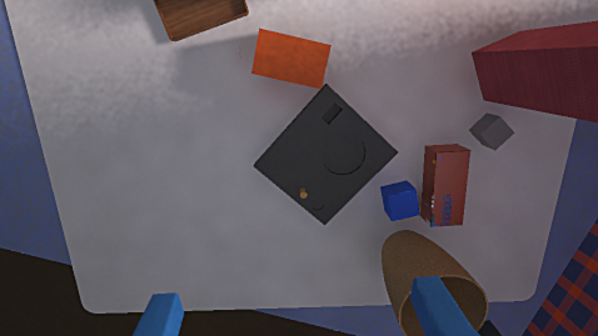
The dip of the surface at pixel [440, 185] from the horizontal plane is 1°.
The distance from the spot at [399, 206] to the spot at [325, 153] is 102 mm.
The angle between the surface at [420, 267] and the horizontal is 88°.
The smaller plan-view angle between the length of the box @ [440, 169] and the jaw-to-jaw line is 90°.
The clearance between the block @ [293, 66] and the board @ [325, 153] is 5 mm.
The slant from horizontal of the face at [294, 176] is 0°.
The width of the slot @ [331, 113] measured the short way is 11 mm.
